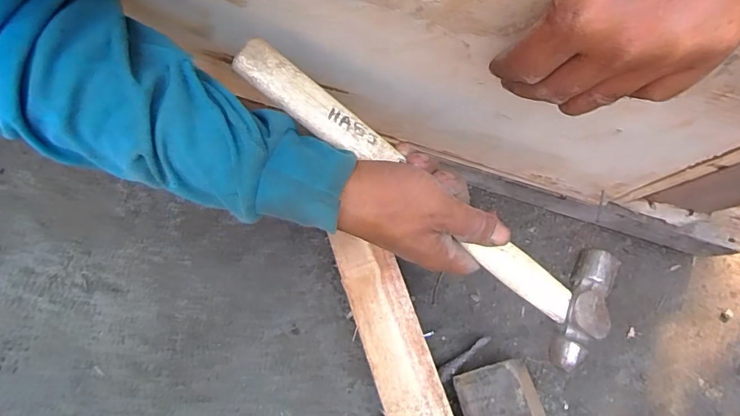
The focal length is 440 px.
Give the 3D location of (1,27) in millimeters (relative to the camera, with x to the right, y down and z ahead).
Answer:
(-187, -91, 225)

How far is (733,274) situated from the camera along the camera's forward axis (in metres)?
0.488

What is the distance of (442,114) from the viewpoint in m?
0.355

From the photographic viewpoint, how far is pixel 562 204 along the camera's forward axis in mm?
460

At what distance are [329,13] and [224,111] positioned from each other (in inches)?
3.48

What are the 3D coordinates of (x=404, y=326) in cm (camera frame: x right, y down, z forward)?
(3.3, 11.3, 42.4)

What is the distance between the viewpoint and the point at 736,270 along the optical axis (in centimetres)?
48.9

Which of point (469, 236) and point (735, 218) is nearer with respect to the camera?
point (469, 236)

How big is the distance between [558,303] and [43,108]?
0.348 metres

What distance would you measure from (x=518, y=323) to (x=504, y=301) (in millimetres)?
28

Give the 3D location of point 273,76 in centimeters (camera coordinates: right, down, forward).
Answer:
(-6.2, -8.4, 28.1)

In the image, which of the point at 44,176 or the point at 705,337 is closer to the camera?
the point at 705,337

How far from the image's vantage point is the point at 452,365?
45.5 cm

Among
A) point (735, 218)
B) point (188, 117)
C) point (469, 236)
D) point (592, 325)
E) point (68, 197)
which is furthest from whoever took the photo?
point (68, 197)

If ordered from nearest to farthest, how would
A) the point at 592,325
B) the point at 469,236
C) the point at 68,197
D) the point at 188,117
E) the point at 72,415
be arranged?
the point at 188,117 < the point at 469,236 < the point at 592,325 < the point at 72,415 < the point at 68,197

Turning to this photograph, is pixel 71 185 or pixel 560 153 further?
pixel 71 185

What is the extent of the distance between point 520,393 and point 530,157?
0.214 metres

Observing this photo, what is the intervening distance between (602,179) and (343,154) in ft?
0.758

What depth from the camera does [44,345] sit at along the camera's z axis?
488 mm

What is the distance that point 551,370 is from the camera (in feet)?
1.539

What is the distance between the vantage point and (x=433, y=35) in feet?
0.851

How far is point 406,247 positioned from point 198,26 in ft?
0.767

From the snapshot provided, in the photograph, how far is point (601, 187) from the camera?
0.389 metres
